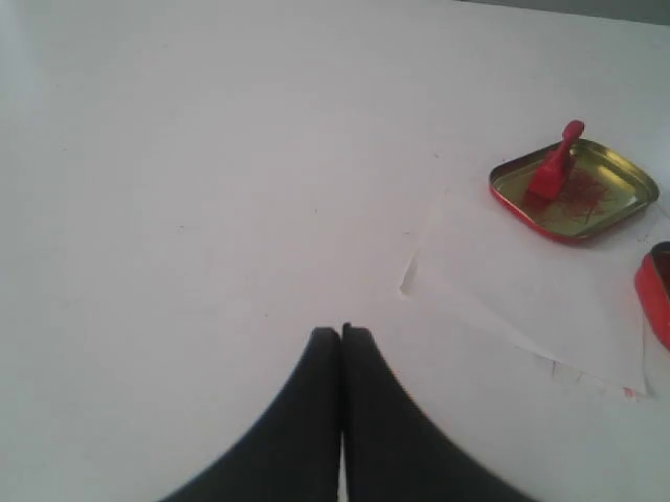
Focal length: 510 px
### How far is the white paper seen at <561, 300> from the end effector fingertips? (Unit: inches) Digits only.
9.4

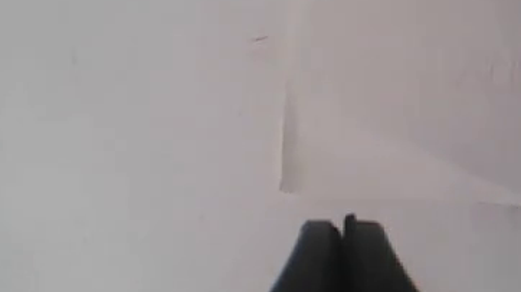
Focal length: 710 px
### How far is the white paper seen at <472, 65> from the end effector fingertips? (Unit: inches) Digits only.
5.9

